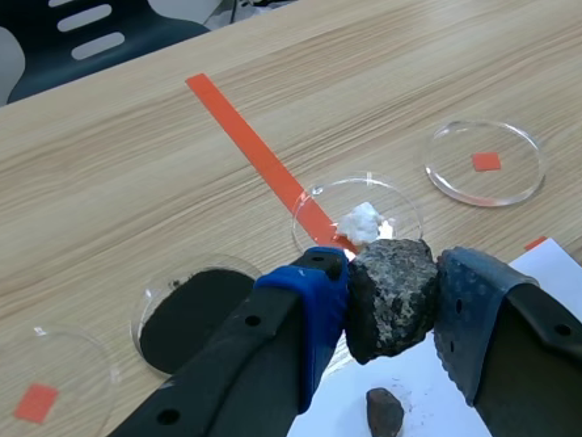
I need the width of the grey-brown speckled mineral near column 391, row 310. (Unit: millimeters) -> 24 mm
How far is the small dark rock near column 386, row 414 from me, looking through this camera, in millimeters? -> 264 mm
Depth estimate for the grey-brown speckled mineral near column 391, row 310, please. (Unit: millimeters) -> 134 mm
